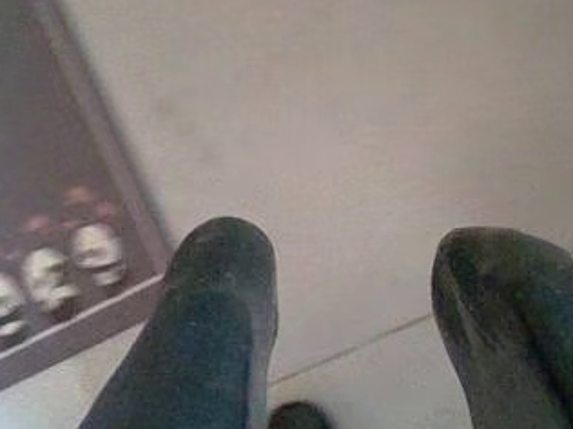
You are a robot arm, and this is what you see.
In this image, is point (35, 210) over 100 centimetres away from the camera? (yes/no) No.
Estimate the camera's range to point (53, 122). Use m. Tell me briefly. Point (53, 122) is at a depth of 0.673 metres.
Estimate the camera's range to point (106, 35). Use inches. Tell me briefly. From where the picture was taken, point (106, 35) is about 27.1 inches away.
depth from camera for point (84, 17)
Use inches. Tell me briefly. Point (84, 17) sits 27.3 inches from the camera.
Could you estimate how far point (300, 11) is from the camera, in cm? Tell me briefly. The estimated depth of point (300, 11) from the camera is 68.7 centimetres.
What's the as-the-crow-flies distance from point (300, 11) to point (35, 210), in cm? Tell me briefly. Measured in 3D, the distance from point (300, 11) to point (35, 210) is 30.5 centimetres.
